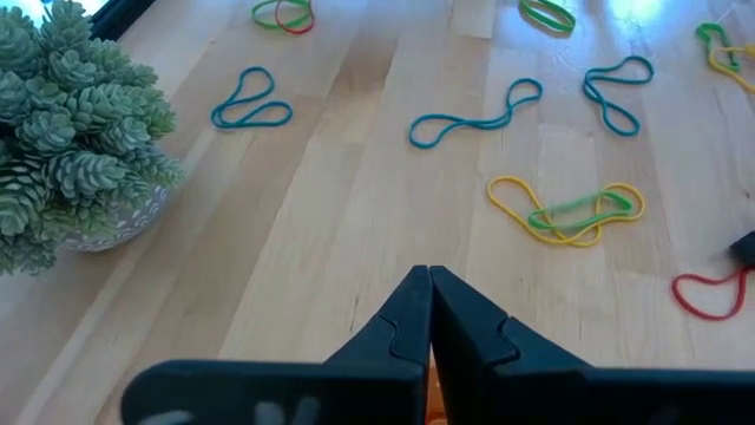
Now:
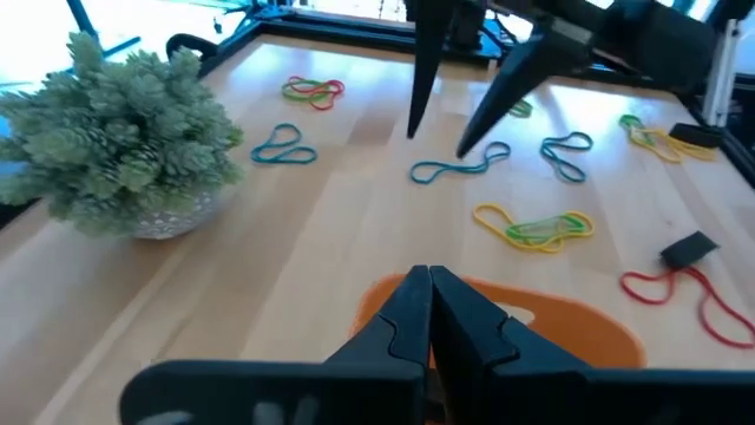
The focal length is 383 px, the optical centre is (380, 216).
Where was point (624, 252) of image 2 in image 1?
[682, 242]
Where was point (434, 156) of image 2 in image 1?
[441, 106]
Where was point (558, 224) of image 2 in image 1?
[597, 204]
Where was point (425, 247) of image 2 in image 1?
[423, 244]
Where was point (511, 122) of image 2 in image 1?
[544, 45]
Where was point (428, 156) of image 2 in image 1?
[434, 106]
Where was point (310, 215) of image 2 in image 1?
[283, 203]
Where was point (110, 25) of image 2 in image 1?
out of view
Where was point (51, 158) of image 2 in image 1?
out of view
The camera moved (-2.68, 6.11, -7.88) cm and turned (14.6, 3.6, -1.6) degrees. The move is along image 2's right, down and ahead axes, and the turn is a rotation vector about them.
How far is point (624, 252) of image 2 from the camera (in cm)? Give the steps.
Match in image 1: (682, 242)
Lens distortion: small
Without the rotation = (682, 242) rotated by (-14.6, -3.6, 1.6) degrees = (657, 349)
Shift in y = 349 - 252 = 97 px
Pixels from centre = 349 - 216 = 133 px
Depth = (focal length × move down - pixels from centre × move ahead) / shift = (383 × 6.11 - 133 × (-7.88)) / 97 = (2340.13 - (-1048.04)) / 97 = 3388.17 / 97 = 34.9 cm
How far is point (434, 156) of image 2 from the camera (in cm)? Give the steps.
Match in image 1: (441, 106)
Lens distortion: small
Without the rotation = (441, 106) rotated by (-14.6, -3.6, 1.6) degrees = (416, 208)
Shift in y = 208 - 156 = 52 px
Pixels from centre = 208 - 216 = -8 px
Depth = (focal length × move down - pixels from centre × move ahead) / shift = (383 × 6.11 - (-8) × (-7.88)) / 52 = (2340.13 - 63.04) / 52 = 2277.09 / 52 = 43.8 cm
